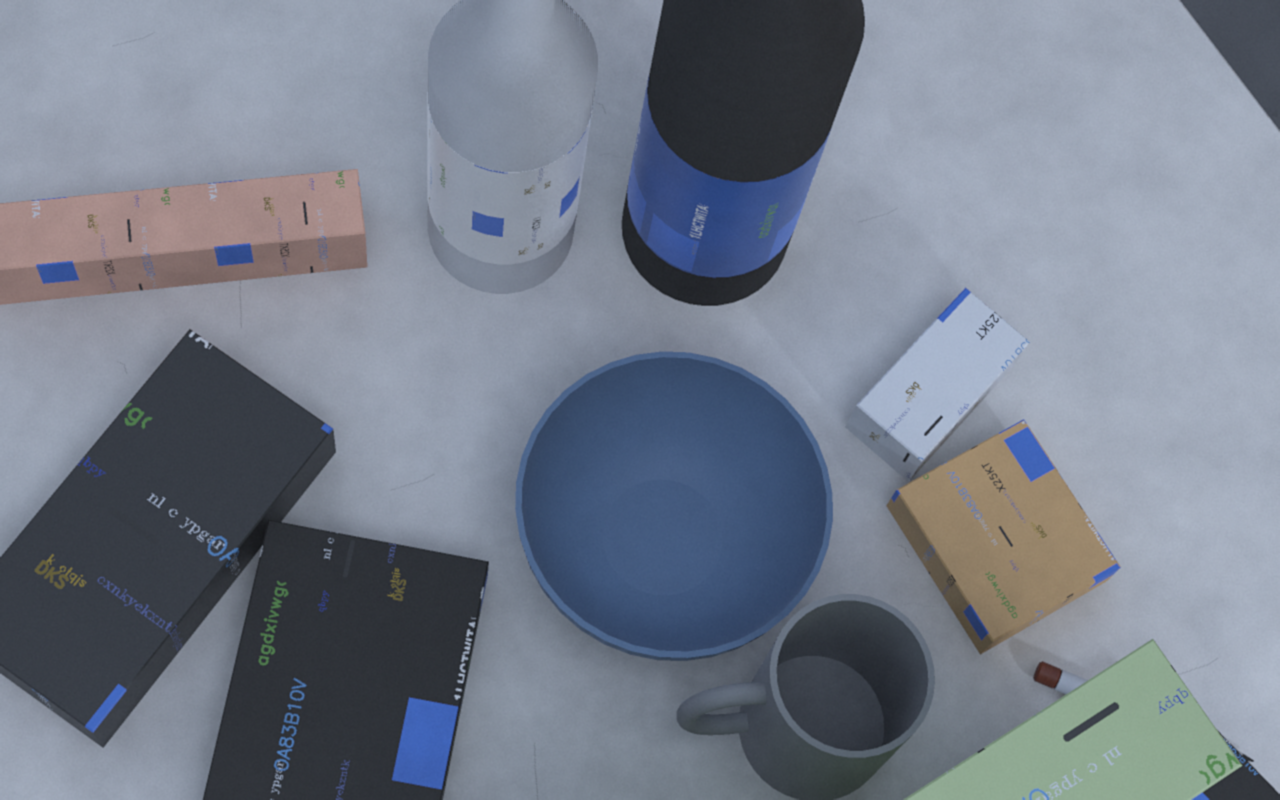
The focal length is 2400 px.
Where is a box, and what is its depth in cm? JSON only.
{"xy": [936, 384], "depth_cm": 119.9}
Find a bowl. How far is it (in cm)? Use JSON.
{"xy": [673, 505], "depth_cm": 120.0}
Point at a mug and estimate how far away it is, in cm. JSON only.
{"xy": [831, 692], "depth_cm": 117.6}
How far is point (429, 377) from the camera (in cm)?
121.6
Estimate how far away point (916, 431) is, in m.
1.19
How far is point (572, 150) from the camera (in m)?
1.10
